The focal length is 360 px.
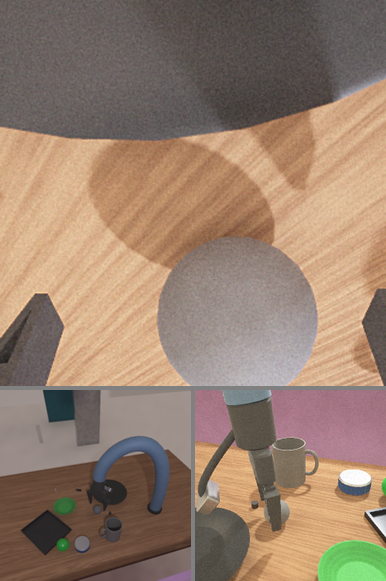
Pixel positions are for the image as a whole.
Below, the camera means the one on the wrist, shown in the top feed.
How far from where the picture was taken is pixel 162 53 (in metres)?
0.084

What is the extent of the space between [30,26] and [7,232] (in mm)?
86

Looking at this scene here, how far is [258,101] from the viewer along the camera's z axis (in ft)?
0.286

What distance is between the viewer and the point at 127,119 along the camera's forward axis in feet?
0.298

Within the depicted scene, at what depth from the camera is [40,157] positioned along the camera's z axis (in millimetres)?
120

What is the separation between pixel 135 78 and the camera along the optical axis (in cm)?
8.7

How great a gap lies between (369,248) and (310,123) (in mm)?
67

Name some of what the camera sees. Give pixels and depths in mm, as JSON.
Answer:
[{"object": "ball", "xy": [237, 319], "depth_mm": 100}]

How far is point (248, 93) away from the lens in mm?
86

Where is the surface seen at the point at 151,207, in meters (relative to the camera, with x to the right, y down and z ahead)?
(-0.015, 0.006, 0.133)

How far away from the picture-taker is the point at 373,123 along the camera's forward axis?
109mm

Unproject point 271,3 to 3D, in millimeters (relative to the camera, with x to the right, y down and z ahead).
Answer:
(16, -39, 78)

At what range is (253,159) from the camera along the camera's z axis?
0.118m
